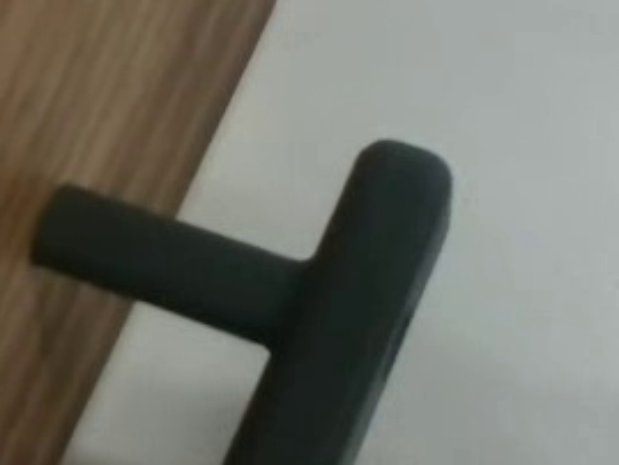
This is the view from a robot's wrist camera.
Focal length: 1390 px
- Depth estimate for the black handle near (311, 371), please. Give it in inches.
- 6.9 inches
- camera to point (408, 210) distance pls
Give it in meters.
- 0.183 meters
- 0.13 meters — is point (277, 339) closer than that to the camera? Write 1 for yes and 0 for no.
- 0
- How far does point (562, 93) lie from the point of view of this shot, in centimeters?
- 28.4 centimeters
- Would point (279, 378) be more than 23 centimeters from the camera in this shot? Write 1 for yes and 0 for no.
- 0
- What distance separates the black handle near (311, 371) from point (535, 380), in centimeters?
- 9.4 centimeters
